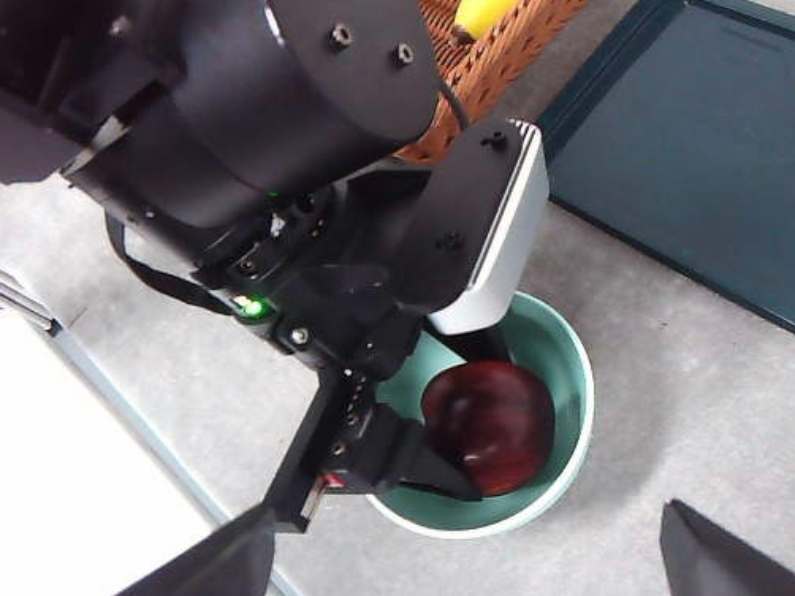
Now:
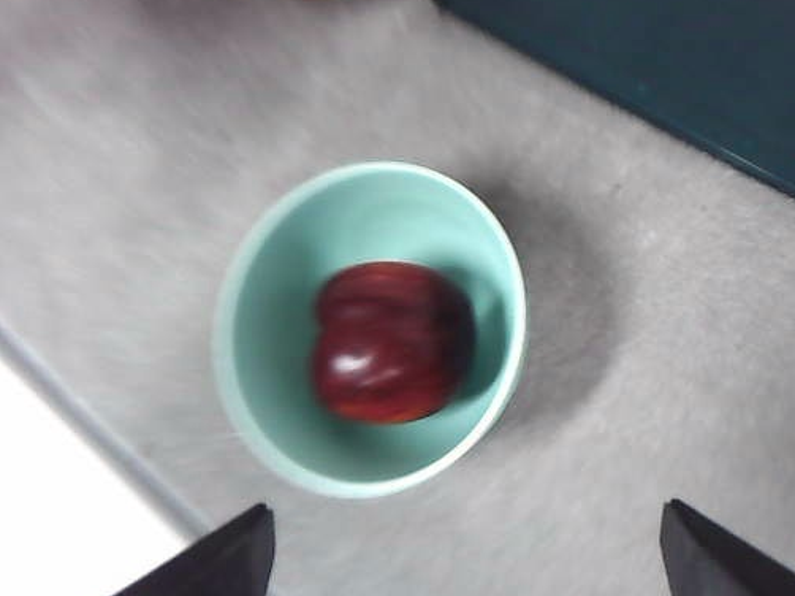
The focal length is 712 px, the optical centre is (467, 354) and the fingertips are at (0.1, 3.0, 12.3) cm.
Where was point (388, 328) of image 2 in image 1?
[488, 415]
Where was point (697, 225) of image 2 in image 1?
[730, 356]
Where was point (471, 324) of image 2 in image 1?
[548, 419]
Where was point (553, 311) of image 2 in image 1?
[610, 418]
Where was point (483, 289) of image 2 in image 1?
[562, 390]
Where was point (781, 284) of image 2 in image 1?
out of view
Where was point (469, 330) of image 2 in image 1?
[547, 423]
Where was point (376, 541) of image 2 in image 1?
out of view
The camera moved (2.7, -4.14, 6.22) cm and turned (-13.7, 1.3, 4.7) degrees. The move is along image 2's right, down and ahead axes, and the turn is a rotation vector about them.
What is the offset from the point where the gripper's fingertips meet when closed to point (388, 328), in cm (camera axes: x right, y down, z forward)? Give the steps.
Match in image 1: (488, 415)
Lens distortion: small
Corrected for the turn = (488, 415) rotated by (13.7, -1.3, -4.7) degrees = (470, 243)
Shift in y = 243 - 328 = -85 px
Pixels from centre = 243 - 354 = -111 px
Depth = (focal length * move down - pixels from centre * move ahead) / shift = (712 * (-4.14) - (-111) * 6.22) / (-85) = (-2947.68 - (-690.42)) / (-85) = -2257.26 / (-85) = 26.6 cm
Right of the camera = (x - centre x) * depth / focal length = (388 - 467) * 26.6 / 712 = -3.0 cm
Down from the camera = (y - centre y) * depth / focal length = (328 - 354) * 26.6 / 712 = -1.0 cm
From the fingertips = (right, down, depth) - fingertips = (-3.0, -1.0, 26.6) - (0.1, 3.0, 12.3) = (-3.1, -4.0, 14.3) cm
Between the fingers? no
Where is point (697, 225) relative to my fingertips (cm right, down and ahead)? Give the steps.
Match in image 1: (730, 356)
Lens distortion: small
Corrected for the turn = (730, 356) rotated by (13.7, -1.3, -4.7) degrees = (712, 162)
Shift in y = 162 - 225 = -63 px
Pixels from centre = 162 - 354 = -192 px
Depth = (focal length * move down - pixels from centre * move ahead) / shift = (712 * (-4.14) - (-192) * 6.22) / (-63) = (-2947.68 - (-1194.24)) / (-63) = -1753.44 / (-63) = 27.8 cm
Right of the camera = (x - centre x) * depth / focal length = (697 - 467) * 27.8 / 712 = 9.0 cm
Down from the camera = (y - centre y) * depth / focal length = (225 - 354) * 27.8 / 712 = -5.0 cm
From the fingertips = (right, down, depth) - fingertips = (9.0, -5.0, 27.8) - (0.1, 3.0, 12.3) = (8.9, -8.0, 15.5) cm
Between the fingers? no
